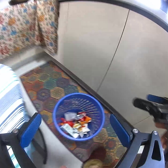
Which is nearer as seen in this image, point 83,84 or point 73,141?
point 73,141

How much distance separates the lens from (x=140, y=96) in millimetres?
417

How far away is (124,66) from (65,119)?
46.7 cm

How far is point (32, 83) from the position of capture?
2.057 ft

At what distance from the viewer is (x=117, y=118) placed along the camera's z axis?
0.284 feet

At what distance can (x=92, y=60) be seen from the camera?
54.4 cm

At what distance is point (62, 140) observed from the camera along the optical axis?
1.384 ft

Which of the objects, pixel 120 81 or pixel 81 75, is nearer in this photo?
pixel 120 81

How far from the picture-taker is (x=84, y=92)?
678mm

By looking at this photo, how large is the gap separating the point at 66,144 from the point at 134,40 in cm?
68.8

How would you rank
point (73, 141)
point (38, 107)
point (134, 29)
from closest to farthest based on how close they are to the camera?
point (134, 29) → point (73, 141) → point (38, 107)

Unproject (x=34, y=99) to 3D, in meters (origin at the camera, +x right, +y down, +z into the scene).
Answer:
(-0.376, 0.118, 0.535)

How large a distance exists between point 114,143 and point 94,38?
2.334 ft

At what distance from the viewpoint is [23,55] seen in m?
0.764

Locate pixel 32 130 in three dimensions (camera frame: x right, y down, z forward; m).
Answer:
(-0.057, 0.052, 0.069)

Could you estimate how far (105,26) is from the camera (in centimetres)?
35.6

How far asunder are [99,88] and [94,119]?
0.838 feet

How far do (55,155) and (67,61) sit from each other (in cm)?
75.6

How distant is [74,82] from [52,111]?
32.3cm

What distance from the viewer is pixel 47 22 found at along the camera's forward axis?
520 millimetres

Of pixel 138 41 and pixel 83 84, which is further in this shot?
pixel 83 84

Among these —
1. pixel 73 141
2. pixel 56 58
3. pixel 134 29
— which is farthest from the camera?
pixel 56 58

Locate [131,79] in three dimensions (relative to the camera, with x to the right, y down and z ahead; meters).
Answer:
(0.277, -0.029, 0.421)
